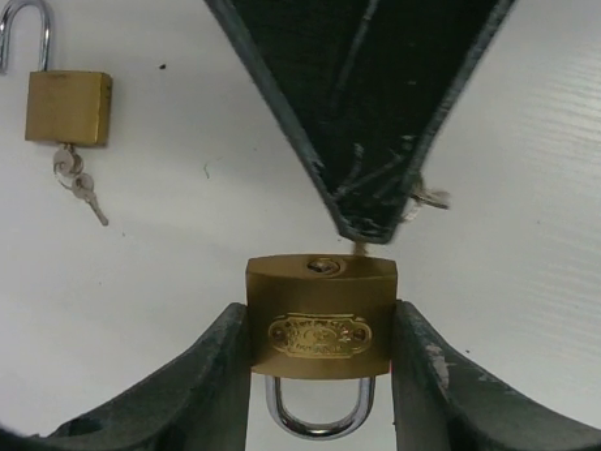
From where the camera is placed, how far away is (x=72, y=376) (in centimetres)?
43.2

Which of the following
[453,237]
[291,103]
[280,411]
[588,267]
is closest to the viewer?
[291,103]

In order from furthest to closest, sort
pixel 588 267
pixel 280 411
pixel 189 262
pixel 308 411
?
1. pixel 189 262
2. pixel 308 411
3. pixel 588 267
4. pixel 280 411

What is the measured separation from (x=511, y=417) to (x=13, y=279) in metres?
0.456

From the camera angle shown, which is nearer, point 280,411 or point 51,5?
point 280,411

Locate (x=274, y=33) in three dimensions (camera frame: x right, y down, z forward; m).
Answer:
(-0.005, -0.035, 0.103)

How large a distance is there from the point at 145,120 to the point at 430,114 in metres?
0.317

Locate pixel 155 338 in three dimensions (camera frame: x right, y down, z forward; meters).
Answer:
(-0.101, 0.080, 0.401)

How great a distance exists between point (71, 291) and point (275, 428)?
187 millimetres

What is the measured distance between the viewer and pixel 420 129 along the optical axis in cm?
11.8

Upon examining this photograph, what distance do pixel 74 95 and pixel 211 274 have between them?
159 millimetres

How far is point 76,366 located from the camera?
43.0 centimetres

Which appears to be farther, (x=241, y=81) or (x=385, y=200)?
(x=241, y=81)

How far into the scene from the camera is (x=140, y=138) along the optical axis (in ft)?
1.316

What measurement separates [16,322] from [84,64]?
0.681 ft

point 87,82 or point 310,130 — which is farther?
point 87,82

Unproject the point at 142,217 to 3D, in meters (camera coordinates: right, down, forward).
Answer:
(-0.110, -0.006, 0.402)

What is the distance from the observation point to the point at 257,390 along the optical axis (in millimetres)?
372

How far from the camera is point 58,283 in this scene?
435 millimetres

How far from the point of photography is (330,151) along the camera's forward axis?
0.119 metres

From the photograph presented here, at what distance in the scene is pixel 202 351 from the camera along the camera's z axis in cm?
10.8

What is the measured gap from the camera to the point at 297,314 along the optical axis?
0.136 metres

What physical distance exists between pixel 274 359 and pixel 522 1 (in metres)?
0.255
